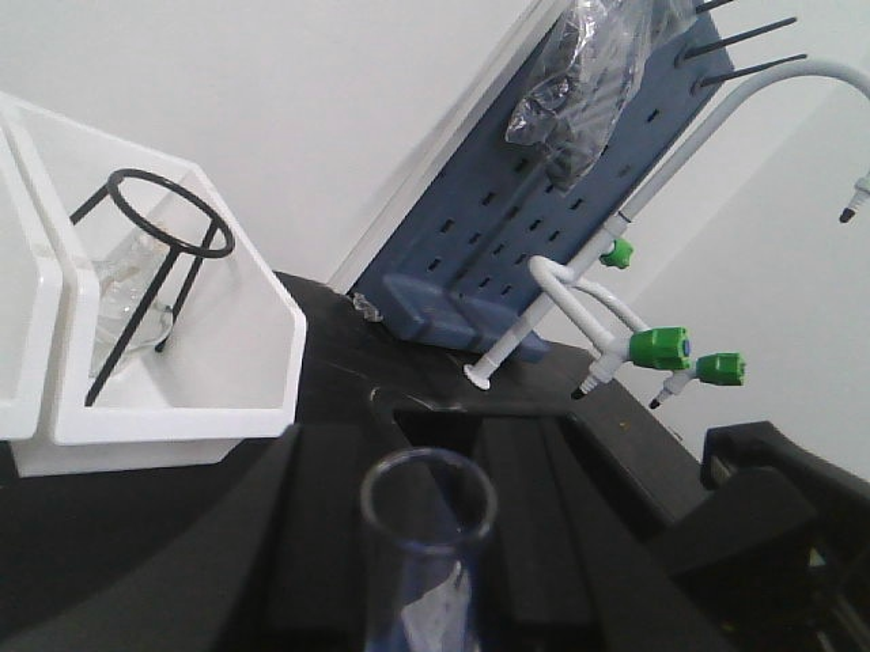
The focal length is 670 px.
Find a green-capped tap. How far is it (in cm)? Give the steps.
Location: (659, 347)
Edges: (630, 349), (689, 349)
Size in pixels = 689 - 630 = 59 px
Physical size ≈ 5.4 cm
Distance from the camera = focal length · physical size / size in pixels = 670 · 5.4 / 59 = 61.3 cm
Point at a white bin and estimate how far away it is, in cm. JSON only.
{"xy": [222, 386], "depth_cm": 45.8}
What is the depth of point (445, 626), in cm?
8.7
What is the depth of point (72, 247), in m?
0.340
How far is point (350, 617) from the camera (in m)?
0.074
